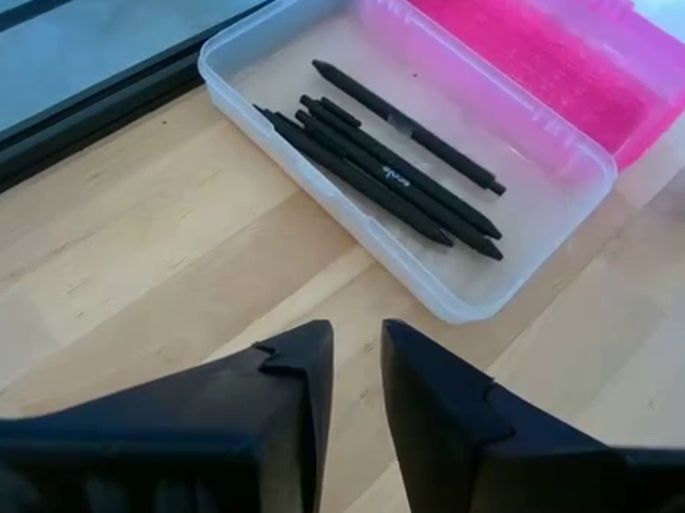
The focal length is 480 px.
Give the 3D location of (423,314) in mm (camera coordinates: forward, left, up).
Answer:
(258, -42, -30)

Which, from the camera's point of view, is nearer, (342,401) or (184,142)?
(342,401)

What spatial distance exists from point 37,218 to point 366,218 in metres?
0.175

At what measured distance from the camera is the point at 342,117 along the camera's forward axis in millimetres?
295

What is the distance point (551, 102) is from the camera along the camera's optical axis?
1.115 feet

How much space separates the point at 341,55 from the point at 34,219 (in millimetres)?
217

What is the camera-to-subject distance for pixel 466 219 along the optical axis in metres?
0.281

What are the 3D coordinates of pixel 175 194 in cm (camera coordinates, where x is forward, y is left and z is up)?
(26.4, 9.5, 3.5)

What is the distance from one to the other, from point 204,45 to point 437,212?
0.166 m

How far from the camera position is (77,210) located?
0.249 meters

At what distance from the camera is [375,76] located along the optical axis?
0.322 m

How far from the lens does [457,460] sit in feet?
0.211

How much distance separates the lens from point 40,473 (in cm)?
3.3

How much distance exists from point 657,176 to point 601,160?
0.265 feet

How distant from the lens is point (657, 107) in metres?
0.358

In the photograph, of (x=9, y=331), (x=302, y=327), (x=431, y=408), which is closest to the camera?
(x=431, y=408)

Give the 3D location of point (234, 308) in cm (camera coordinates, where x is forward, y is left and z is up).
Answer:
(23.8, 5.5, -2.6)

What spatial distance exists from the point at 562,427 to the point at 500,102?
10.71 inches

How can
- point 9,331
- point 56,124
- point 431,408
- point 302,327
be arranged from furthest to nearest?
point 56,124 > point 9,331 > point 302,327 > point 431,408

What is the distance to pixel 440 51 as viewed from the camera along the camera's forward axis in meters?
0.305

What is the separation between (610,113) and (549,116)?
3.48 inches

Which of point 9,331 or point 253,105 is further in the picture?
point 253,105

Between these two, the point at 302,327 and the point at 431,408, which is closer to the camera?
the point at 431,408
